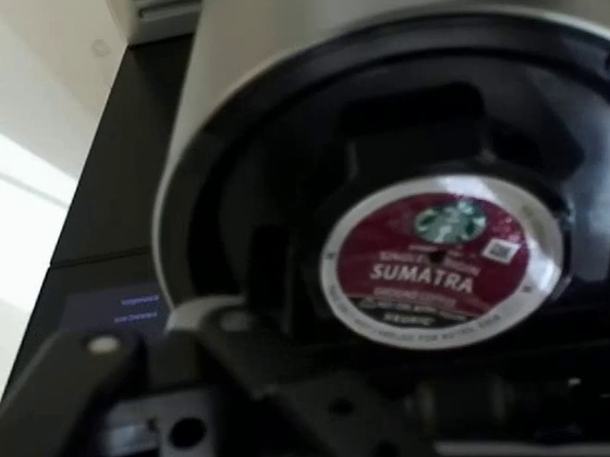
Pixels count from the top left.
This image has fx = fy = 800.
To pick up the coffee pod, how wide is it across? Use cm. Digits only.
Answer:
5.1
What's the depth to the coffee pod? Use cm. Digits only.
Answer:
17.3
